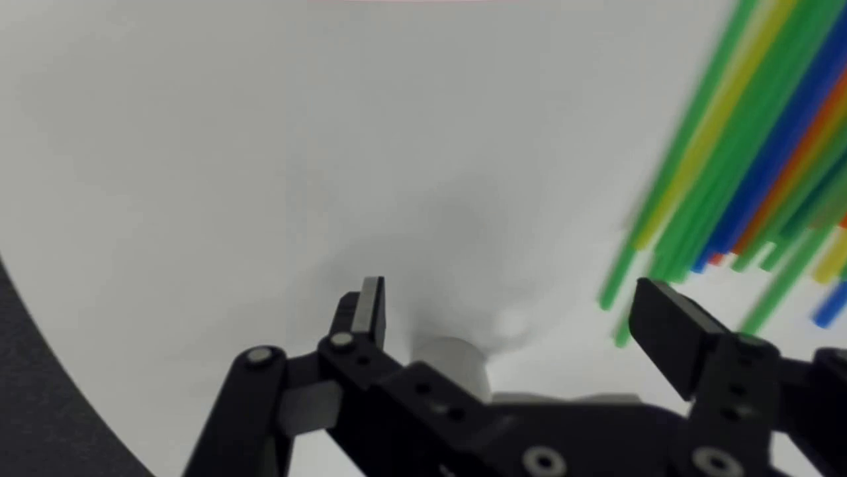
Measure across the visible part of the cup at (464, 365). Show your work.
Actual size ≈ 6.2 cm
Edges: (421, 340), (488, 379)
Apparent size = √((488 − 421)² + (379 − 340)²) = 78 px
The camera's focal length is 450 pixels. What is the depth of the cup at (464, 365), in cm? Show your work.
Distance from the camera = focal length × actual size ÷ apparent size = 450 × 6.2 ÷ 78 = 35.8 cm
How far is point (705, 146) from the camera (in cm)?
28.0
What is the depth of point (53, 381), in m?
1.667
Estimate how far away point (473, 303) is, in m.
0.350
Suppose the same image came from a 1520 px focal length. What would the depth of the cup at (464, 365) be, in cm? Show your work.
Distance from the camera = focal length × actual size ÷ apparent size = 1520 × 6.2 ÷ 78 = 120.8 cm
